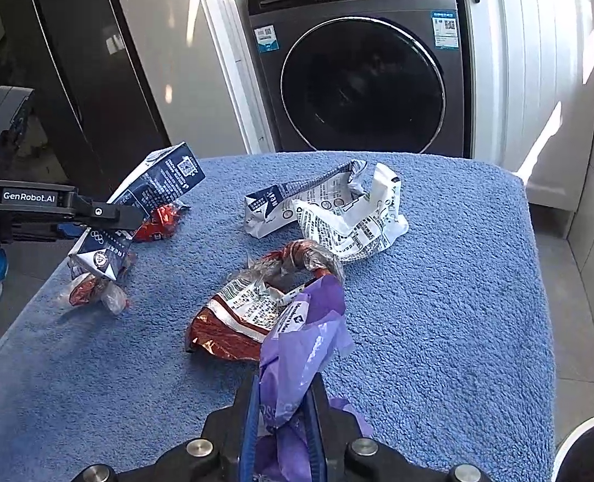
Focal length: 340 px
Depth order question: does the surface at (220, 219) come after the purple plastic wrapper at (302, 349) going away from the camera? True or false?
True.
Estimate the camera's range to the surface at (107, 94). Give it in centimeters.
118.3cm or so.
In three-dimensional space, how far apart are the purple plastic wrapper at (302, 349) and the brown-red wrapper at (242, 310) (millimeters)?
Roughly 156mm.
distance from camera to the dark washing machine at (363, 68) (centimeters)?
Somewhere near 85.1cm.
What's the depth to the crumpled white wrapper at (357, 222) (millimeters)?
Estimated at 312mm.
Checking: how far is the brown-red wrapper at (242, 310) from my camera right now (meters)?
0.257m, roughly.
